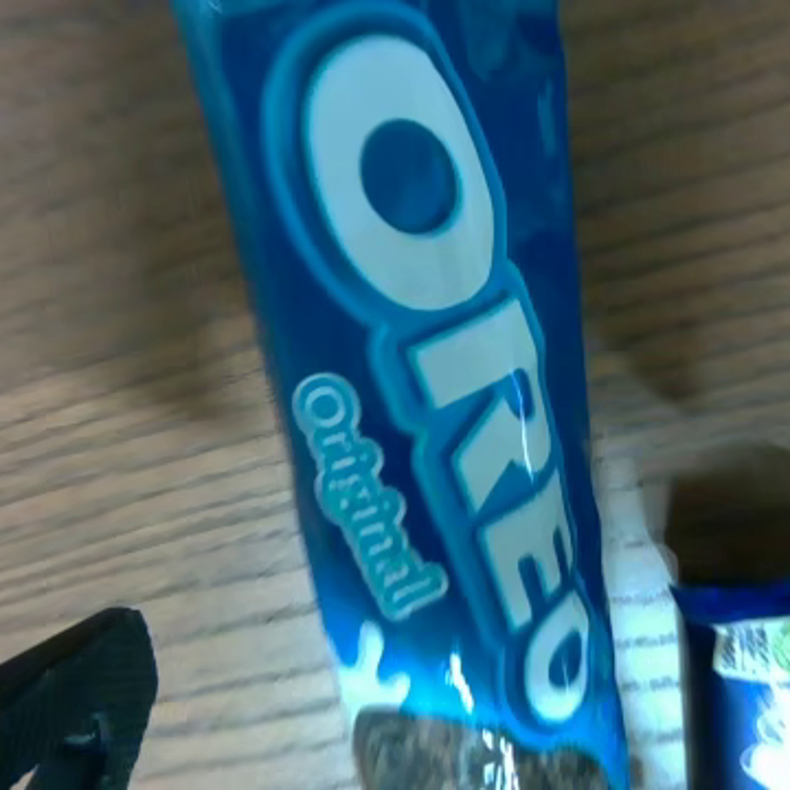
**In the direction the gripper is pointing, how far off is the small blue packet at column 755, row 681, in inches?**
0.7 inches

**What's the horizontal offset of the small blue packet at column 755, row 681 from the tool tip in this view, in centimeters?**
5.0 centimeters to the right

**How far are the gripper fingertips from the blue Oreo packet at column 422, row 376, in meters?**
0.038 meters

